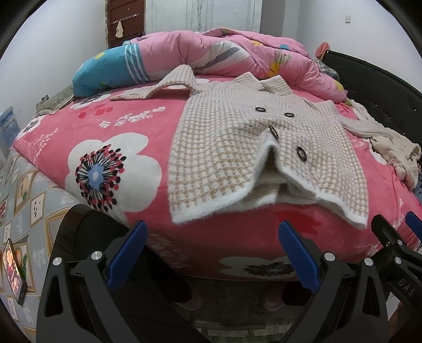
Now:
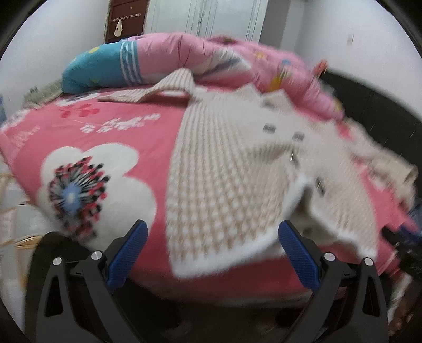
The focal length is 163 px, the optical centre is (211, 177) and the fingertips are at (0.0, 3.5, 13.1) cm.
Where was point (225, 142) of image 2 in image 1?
[217, 122]
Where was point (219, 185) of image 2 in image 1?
[208, 154]
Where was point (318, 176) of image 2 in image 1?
[299, 146]
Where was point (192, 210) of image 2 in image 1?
[187, 173]
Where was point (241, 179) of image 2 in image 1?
[225, 148]
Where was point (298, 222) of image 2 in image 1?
[272, 178]
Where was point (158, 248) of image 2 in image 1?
[162, 202]
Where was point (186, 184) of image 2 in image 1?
[183, 156]
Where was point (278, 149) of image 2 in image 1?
[264, 125]
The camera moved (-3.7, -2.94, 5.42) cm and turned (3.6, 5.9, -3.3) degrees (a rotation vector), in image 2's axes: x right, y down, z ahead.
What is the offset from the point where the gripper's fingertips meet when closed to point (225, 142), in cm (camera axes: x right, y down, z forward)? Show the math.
In image 1: (217, 122)
Lens distortion: small
Without the rotation = (217, 122) rotated by (-3.6, -5.9, 3.3) degrees = (203, 133)
Shift in x = 203 - 225 = -22 px
Pixels from centre = 203 - 211 = -8 px
Depth = (focal length × move right - pixels from centre × move ahead) / shift = (163 × (-3.7) - (-8) × 5.42) / (-22) = (-603.1 - (-43.36)) / (-22) = -559.74 / (-22) = 25.4 cm
Right of the camera ≈ 2.3 cm
Down from the camera ≈ -5.6 cm
Offset = (right, down, depth) - fingertips = (2.3, -5.6, 25.4) - (0.0, 3.5, 13.1) = (2.3, -9.1, 12.3) cm
If I closed now, would that point be between the fingertips? no
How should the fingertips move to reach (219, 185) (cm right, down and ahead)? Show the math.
In image 1: (208, 154)
Lens distortion: small
Without the rotation = (208, 154) rotated by (-3.6, -5.9, 3.3) degrees = (192, 164)
Shift in x = 192 - 219 = -27 px
Pixels from centre = 192 - 211 = -19 px
Depth = (focal length × move right - pixels from centre × move ahead) / shift = (163 × (-3.7) - (-19) × 5.42) / (-27) = (-603.1 - (-102.98)) / (-27) = -500.12 / (-27) = 18.5 cm
Right of the camera = (x - centre x) × depth / focal length = (219 - 211) × 18.5 / 163 = 0.9 cm
Down from the camera = (y - centre y) × depth / focal length = (185 - 177) × 18.5 / 163 = 0.9 cm
Offset = (right, down, depth) - fingertips = (0.9, 0.9, 18.5) - (0.0, 3.5, 13.1) = (0.9, -2.6, 5.4) cm
If I closed now, would that point be between the fingertips? no
